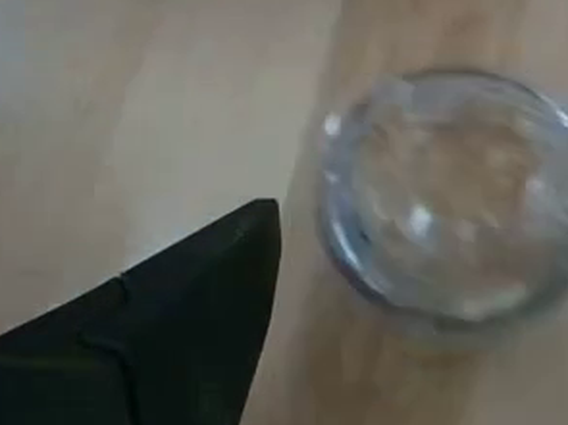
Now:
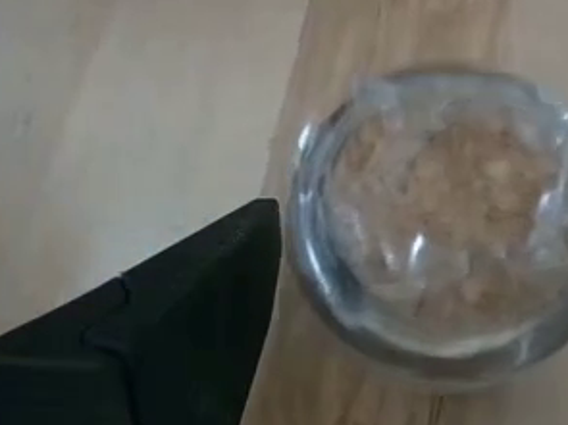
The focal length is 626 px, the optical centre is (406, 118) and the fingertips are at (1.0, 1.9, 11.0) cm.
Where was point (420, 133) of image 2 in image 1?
[432, 125]
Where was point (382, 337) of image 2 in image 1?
[396, 296]
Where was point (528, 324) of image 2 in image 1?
[520, 286]
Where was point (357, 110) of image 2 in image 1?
[379, 105]
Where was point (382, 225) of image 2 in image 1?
[396, 202]
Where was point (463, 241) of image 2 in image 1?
[465, 216]
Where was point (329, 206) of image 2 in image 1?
[353, 185]
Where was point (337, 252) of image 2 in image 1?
[360, 225]
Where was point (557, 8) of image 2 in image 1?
out of view
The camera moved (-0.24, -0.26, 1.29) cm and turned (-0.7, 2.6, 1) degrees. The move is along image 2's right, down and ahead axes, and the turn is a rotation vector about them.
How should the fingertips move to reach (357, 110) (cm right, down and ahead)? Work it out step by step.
Match in image 1: (379, 105)
Lens distortion: small
With the camera's turn undone = (379, 105) rotated by (0.7, -2.6, -1) degrees = (350, 98)
Shift in y = 98 - 110 = -12 px
Pixels from centre = 98 - 118 = -20 px
Depth = (focal length × move down - pixels from centre × move ahead) / shift = (626 × (-0.26) - (-20) × 1.29) / (-12) = (-162.76 - (-25.8)) / (-12) = -136.96 / (-12) = 11.4 cm
Right of the camera = (x - centre x) × depth / focal length = (357 - 406) × 11.4 / 626 = -0.9 cm
Down from the camera = (y - centre y) × depth / focal length = (110 - 118) × 11.4 / 626 = -0.1 cm
Offset = (right, down, depth) - fingertips = (-0.9, -0.1, 11.4) - (1.0, 1.9, 11.0) = (-1.9, -2.0, 0.4) cm
Would closing now pinch that exact spot? maybe
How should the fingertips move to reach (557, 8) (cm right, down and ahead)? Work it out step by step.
Match in image 1: out of view, so can't triangulate
Depth ≈ 14.8 cm
Right of the camera = (x - centre x) × depth / focal length = (557 - 406) × 14.8 / 626 = 3.6 cm
Down from the camera = (y - centre y) × depth / focal length = (8 - 118) × 14.8 / 626 = -2.6 cm
Offset = (right, down, depth) - fingertips = (3.6, -2.6, 14.8) - (1.0, 1.9, 11.0) = (2.6, -4.5, 3.8) cm
Would closing now pinch that exact spot? no
